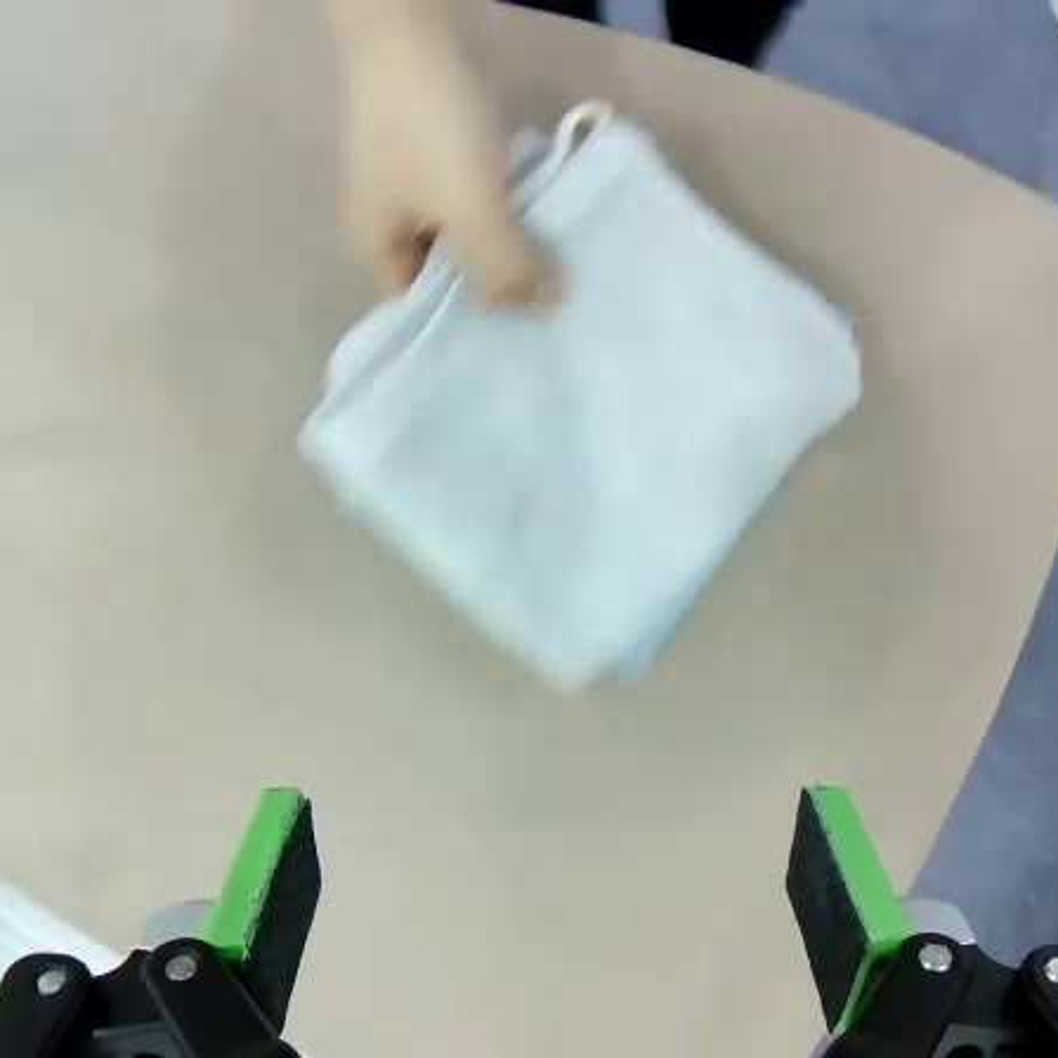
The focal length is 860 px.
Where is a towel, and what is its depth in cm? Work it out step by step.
Position in the image: (563, 466)
Edges: (427, 261), (737, 534)
Size in the image = sqrt((737 - 427)^2 + (534 - 261)^2) = 413 px
Actual size: about 17.5 cm
Distance = focal length * actual size / size in the image = 860 * 17.5 / 413 = 36.4 cm
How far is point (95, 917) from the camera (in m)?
0.471
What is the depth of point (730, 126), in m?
0.374
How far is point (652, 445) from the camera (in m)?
0.355
